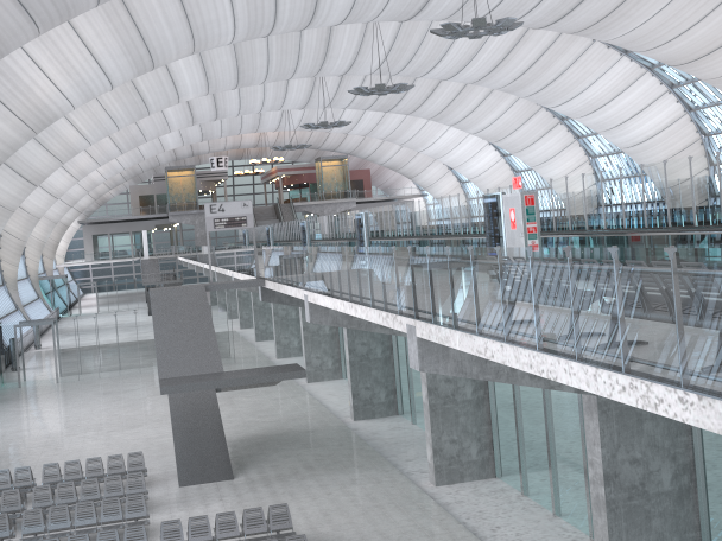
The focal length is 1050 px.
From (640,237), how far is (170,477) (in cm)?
1623

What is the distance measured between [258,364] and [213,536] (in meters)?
30.9

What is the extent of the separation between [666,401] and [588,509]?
13.3 metres

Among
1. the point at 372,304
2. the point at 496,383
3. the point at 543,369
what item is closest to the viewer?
the point at 543,369

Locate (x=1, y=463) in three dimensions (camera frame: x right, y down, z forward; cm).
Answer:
(-1112, 596, 3362)

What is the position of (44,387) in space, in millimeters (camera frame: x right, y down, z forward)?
(-15084, 5550, 51488)

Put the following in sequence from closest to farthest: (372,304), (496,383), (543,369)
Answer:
(543,369)
(372,304)
(496,383)

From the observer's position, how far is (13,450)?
3566 cm

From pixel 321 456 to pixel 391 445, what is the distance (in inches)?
88.8

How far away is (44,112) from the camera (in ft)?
155

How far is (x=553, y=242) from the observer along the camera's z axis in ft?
72.6

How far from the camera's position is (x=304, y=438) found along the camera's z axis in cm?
3305

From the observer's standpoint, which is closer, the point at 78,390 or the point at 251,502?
the point at 251,502

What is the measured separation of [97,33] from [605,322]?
39.3 m

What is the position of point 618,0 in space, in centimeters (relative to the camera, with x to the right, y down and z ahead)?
(1273, -1337, 5101)

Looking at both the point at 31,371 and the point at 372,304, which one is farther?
the point at 31,371

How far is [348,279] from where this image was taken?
65.6 ft

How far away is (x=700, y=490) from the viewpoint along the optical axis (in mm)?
16333

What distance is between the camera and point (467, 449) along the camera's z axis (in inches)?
1028

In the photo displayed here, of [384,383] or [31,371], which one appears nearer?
[384,383]

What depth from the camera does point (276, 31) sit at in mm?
51659

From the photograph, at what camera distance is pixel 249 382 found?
2659cm

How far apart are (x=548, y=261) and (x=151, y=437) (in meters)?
27.6
